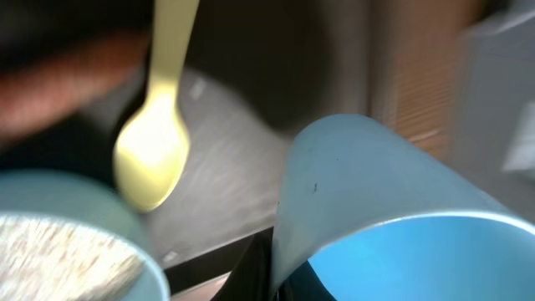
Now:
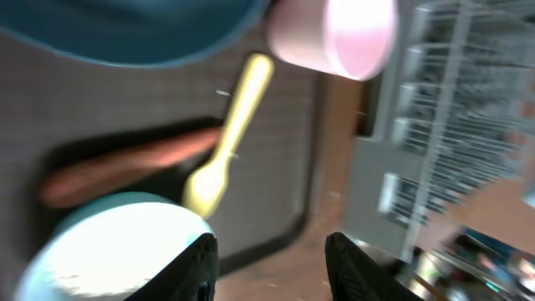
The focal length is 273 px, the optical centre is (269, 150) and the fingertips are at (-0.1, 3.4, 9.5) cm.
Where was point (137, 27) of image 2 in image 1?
out of view
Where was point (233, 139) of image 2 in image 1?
[181, 50]
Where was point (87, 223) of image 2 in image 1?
out of view
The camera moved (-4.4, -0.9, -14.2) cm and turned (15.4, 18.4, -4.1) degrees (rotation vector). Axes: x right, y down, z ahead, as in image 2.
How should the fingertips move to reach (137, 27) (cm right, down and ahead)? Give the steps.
Same point in image 1: out of view, so can't triangulate
Depth ≈ 18.0 cm
Right of the camera ≈ -8.8 cm
Down from the camera ≈ -8.3 cm
From the fingertips = (right, down, depth) - fingertips = (-8.8, -8.3, 18.0) - (-0.1, 3.4, 9.5) = (-8.7, -11.7, 8.5) cm
If I closed now, would that point be between the fingertips? no
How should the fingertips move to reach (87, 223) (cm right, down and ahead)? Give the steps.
Same point in image 1: out of view, so can't triangulate
Depth ≈ 16.5 cm
Right of the camera ≈ -11.2 cm
Down from the camera ≈ 4.5 cm
From the fingertips = (right, down, depth) - fingertips = (-11.2, 4.5, 16.5) - (-0.1, 3.4, 9.5) = (-11.1, 1.1, 7.0) cm
If I closed now, would that point be between the fingertips? no
